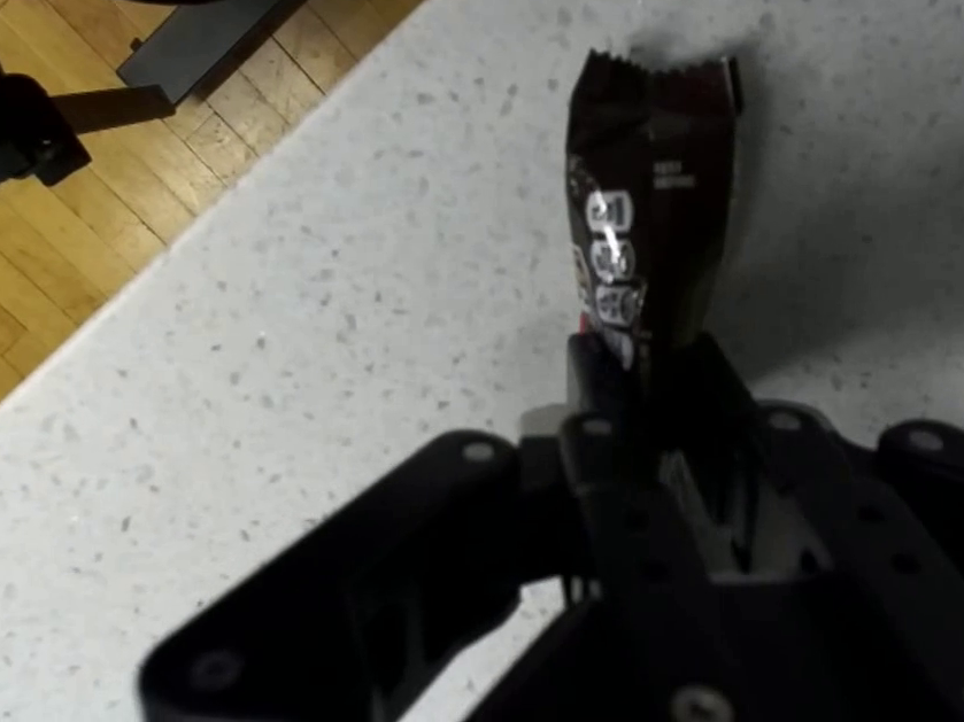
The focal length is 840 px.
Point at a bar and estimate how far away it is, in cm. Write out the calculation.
Position in the image: (655, 201)
Opposite edges: (625, 369), (660, 72)
Apparent size = sqrt((660 - 625)**2 + (369 - 72)**2) = 299 px
Physical size ~ 5.2 cm
Distance from the camera = focal length * physical size / apparent size = 840 * 5.2 / 299 = 14.6 cm
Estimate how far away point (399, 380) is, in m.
0.19
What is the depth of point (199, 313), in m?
0.18
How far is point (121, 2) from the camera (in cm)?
100.3
